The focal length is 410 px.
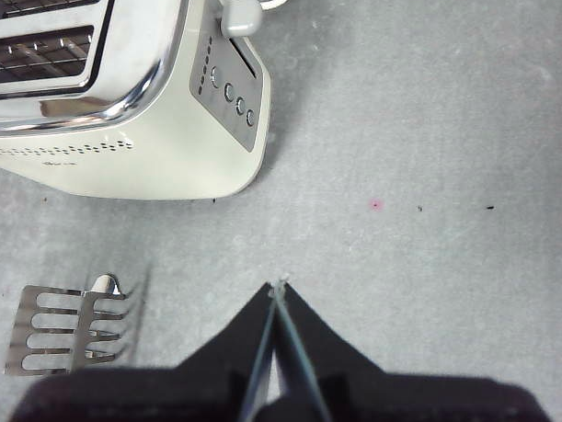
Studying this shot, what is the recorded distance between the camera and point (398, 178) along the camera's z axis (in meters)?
0.361

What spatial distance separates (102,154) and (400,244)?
24.0cm

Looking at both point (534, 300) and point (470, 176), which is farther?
point (470, 176)

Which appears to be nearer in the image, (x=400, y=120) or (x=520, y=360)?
(x=520, y=360)

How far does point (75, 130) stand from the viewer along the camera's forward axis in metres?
0.255

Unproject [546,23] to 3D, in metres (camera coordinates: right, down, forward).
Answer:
(0.229, -0.162, 0.355)

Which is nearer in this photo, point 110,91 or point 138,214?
point 110,91

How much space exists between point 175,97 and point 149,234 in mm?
207

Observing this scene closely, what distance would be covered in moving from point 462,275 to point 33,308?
369 millimetres

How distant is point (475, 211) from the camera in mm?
335

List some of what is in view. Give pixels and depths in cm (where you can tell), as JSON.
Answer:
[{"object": "rack", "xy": [74, 331]}, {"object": "button", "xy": [216, 77], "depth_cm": 29.2}]

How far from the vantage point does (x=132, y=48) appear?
24.6 cm

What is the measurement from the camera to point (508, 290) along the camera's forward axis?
31.3 centimetres

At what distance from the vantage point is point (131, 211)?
1.442 ft

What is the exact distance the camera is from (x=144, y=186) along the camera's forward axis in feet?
1.179

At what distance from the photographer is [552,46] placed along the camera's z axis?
1.143ft

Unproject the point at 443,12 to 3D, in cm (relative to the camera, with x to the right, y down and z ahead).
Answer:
(15.2, -18.5, 38.8)

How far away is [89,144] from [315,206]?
0.192m
